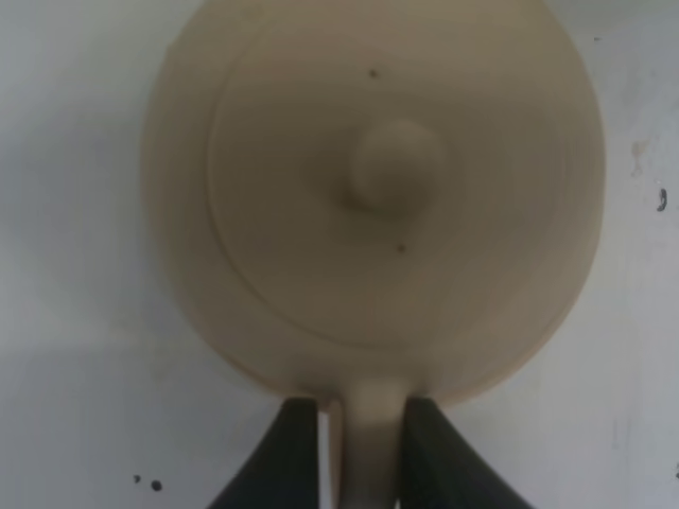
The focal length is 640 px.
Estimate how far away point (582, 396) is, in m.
0.169
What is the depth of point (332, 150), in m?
0.149
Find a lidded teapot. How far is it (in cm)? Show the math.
Location: (370, 200)
Edge pixels: (160, 253), (593, 253)
Span in pixels = 593 - 160 = 433 px
Actual span ≈ 10.7 cm
Depth = focal length × actual span / span in pixels = 640 × 10.7 / 433 = 15.8 cm
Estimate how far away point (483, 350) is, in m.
0.157
